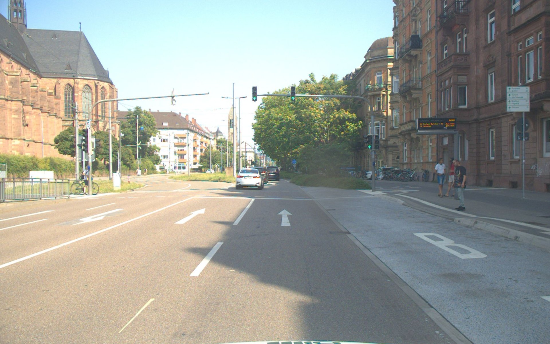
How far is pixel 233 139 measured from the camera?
48578 mm

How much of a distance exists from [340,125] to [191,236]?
57.5 metres

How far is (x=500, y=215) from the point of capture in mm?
13289

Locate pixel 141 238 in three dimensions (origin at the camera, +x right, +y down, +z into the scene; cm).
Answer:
(-294, 140, 989)

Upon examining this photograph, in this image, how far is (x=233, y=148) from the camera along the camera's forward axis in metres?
48.6

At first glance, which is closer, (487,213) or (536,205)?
(487,213)

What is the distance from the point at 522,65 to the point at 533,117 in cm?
264

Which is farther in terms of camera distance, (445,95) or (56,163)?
(56,163)

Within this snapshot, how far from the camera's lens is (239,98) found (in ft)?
160

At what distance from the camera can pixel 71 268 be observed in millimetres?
6962

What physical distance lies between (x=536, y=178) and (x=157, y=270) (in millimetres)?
22386

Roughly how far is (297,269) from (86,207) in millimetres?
13691

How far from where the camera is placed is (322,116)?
6583 centimetres

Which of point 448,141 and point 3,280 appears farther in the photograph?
point 448,141

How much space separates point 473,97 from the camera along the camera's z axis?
31.2 m

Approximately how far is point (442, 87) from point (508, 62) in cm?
717

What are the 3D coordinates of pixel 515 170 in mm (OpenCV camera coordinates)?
(13482, 44, 26452)

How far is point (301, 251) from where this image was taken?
8.73m

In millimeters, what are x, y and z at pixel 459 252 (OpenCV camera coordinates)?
(3193, 1403, 8181)

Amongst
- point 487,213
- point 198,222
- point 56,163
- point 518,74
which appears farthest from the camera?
point 56,163

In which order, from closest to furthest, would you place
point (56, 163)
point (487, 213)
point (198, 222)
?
point (198, 222)
point (487, 213)
point (56, 163)

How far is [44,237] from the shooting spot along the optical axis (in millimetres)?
10315

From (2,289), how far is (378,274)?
504cm
